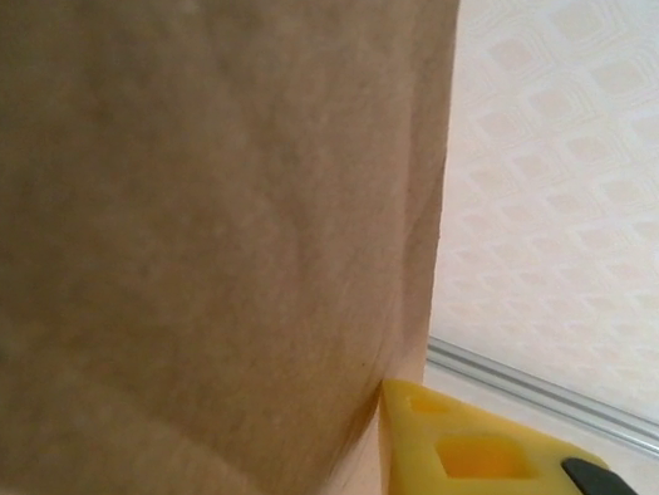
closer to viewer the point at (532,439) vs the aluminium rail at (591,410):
point at (532,439)
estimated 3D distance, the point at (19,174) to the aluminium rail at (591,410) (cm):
76.1
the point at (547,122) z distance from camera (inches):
14.4
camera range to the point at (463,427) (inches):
2.8
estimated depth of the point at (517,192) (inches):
17.2
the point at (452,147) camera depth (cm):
43.5
